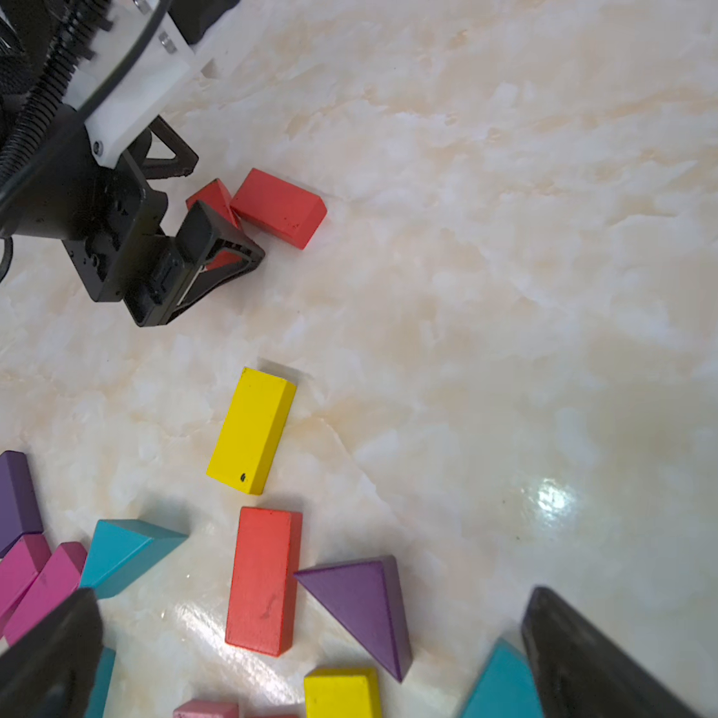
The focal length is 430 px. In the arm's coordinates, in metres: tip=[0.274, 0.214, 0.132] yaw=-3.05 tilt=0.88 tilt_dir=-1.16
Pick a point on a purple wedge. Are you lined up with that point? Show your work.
Purple wedge: at (365, 607)
Going straight down, the gripper lands at: (399, 584)
Error right in the image: about -0.012 m
Error up in the image: about -0.008 m
Image right, in the arm's axes = (cos(yaw), sin(yaw)) = (cos(-3.05), sin(-3.05)) = (-0.996, -0.091)
Image up, in the arm's axes = (-sin(yaw), cos(yaw)) = (0.091, -0.996)
Move = error right * image right + error up * image up = -0.012 * (-0.996, -0.091) + (-0.008) * (0.091, -0.996) = (0.011, 0.009) m
Goal = tip + move = (0.274, 0.214) + (0.011, 0.009) = (0.285, 0.223) m
Distance to move = sqrt(0.011^2 + 0.009^2) = 0.014 m
Lined up (within 0.02 m)? 0.014 < 0.02, so yes
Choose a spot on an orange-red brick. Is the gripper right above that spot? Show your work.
Orange-red brick: at (265, 580)
Going straight down, the gripper lands at: (399, 584)
Error right in the image: about -0.064 m
Error up in the image: about -0.001 m
Image right, in the arm's axes = (cos(yaw), sin(yaw)) = (cos(-3.05), sin(-3.05)) = (-0.996, -0.091)
Image up, in the arm's axes = (-sin(yaw), cos(yaw)) = (0.091, -0.996)
Move = error right * image right + error up * image up = -0.064 * (-0.996, -0.091) + (-0.001) * (0.091, -0.996) = (0.064, 0.007) m
Goal = tip + move = (0.274, 0.214) + (0.064, 0.007) = (0.338, 0.221) m
Distance to move = sqrt(0.064^2 + 0.007^2) = 0.064 m
Lined up (within 0.02 m)? 0.064 >= 0.02, so no
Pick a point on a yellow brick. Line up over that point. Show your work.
Yellow brick: at (252, 429)
Going straight down, the gripper lands at: (399, 584)
Error right in the image: about -0.075 m
Error up in the image: about 0.069 m
Image right, in the arm's axes = (cos(yaw), sin(yaw)) = (cos(-3.05), sin(-3.05)) = (-0.996, -0.091)
Image up, in the arm's axes = (-sin(yaw), cos(yaw)) = (0.091, -0.996)
Move = error right * image right + error up * image up = -0.075 * (-0.996, -0.091) + 0.069 * (0.091, -0.996) = (0.081, -0.062) m
Goal = tip + move = (0.274, 0.214) + (0.081, -0.062) = (0.355, 0.152) m
Distance to move = sqrt(0.081^2 + (-0.062)^2) = 0.102 m
Lined up before moving (within 0.02 m)? 0.102 >= 0.02, so no
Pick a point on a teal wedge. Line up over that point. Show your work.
Teal wedge: at (127, 554)
Going straight down, the gripper lands at: (399, 584)
Error right in the image: about -0.141 m
Error up in the image: about 0.010 m
Image right, in the arm's axes = (cos(yaw), sin(yaw)) = (cos(-3.05), sin(-3.05)) = (-0.996, -0.091)
Image up, in the arm's axes = (-sin(yaw), cos(yaw)) = (0.091, -0.996)
Move = error right * image right + error up * image up = -0.141 * (-0.996, -0.091) + 0.010 * (0.091, -0.996) = (0.141, 0.003) m
Goal = tip + move = (0.274, 0.214) + (0.141, 0.003) = (0.415, 0.217) m
Distance to move = sqrt(0.141^2 + 0.003^2) = 0.141 m
Lined up before moving (within 0.02 m)? 0.141 >= 0.02, so no
